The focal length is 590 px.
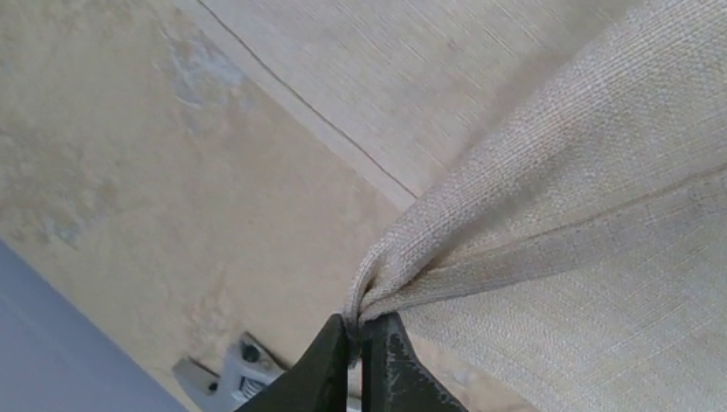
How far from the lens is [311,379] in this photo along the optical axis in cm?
9.9

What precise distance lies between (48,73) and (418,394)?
250 millimetres

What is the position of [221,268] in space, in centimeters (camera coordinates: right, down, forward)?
(-6.8, 3.0, 28.5)

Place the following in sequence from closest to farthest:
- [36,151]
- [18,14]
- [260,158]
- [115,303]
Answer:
[260,158], [18,14], [36,151], [115,303]

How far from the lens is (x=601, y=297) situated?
17.9 centimetres

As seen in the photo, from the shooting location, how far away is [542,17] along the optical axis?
0.163 m

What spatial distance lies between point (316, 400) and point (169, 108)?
18.8cm

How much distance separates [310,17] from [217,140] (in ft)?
0.238

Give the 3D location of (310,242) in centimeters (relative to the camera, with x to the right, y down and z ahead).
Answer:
(-2.2, 1.6, 24.9)

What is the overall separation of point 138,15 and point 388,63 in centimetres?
10.5

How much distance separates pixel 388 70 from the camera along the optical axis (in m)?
0.193

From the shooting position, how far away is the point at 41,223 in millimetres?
337

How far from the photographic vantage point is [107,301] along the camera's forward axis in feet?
1.142

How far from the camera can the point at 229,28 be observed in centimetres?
21.4

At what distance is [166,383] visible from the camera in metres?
0.366

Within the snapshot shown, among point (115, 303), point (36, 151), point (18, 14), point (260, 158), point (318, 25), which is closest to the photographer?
point (318, 25)

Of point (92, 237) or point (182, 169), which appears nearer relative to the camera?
point (182, 169)

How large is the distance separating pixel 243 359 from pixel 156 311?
6.7cm

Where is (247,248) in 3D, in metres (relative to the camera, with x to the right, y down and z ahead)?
(-0.052, 0.019, 0.269)

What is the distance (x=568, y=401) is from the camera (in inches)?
8.06

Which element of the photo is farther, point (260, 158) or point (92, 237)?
point (92, 237)

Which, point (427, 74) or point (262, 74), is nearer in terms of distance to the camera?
point (427, 74)

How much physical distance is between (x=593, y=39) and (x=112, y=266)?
27.4 centimetres
